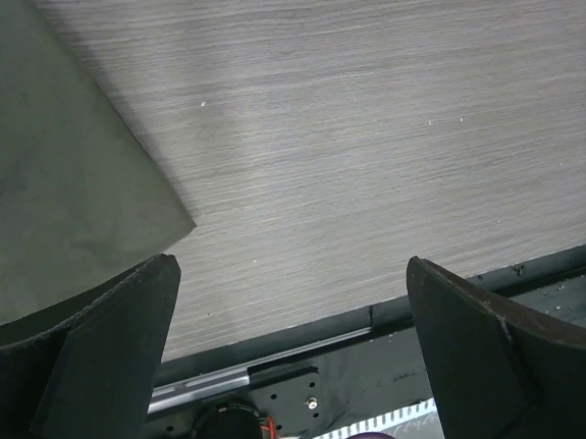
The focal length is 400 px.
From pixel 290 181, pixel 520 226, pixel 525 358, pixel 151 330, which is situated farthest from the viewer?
pixel 520 226

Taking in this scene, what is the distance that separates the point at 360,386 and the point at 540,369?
400mm

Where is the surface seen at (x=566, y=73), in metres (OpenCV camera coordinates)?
(0.275, -0.147, 0.391)

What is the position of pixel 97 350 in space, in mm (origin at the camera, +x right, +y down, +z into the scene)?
(-44, 29, 90)

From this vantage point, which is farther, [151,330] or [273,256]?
[273,256]

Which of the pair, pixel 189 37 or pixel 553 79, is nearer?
pixel 189 37

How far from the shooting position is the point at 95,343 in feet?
0.291

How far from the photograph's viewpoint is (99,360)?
0.297 feet

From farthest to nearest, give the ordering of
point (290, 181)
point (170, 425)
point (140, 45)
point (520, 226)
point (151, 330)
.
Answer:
point (520, 226)
point (170, 425)
point (290, 181)
point (140, 45)
point (151, 330)

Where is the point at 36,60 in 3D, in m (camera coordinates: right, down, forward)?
(-0.160, -0.099, 0.249)

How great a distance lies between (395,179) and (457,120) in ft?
0.267

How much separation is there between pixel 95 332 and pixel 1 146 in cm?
23.4

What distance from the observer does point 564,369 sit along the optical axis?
6.2cm

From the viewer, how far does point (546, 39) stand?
373 mm

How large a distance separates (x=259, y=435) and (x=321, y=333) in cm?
10.9

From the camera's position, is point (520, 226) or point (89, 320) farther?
point (520, 226)

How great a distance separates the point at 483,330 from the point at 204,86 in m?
0.274

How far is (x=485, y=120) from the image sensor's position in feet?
1.252

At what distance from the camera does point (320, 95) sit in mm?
330

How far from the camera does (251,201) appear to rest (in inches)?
13.46

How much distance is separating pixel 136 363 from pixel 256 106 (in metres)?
0.246

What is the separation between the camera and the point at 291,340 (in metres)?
0.401

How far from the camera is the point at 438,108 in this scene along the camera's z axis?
364 millimetres
